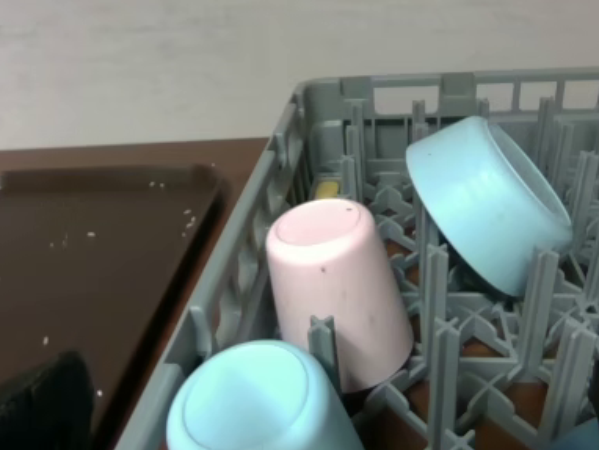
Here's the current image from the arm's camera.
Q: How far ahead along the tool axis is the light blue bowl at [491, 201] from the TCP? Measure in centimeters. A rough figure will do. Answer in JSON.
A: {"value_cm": 18}
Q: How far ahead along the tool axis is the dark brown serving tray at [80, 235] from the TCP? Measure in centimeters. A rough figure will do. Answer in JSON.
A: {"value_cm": 33}
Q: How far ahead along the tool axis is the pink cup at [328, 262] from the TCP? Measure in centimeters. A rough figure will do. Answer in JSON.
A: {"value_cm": 13}
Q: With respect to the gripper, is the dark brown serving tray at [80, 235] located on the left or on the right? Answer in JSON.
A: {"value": "left"}
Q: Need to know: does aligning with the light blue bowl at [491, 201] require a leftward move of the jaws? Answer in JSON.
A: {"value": false}
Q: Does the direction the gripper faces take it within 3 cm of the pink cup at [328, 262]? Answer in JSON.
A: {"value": false}
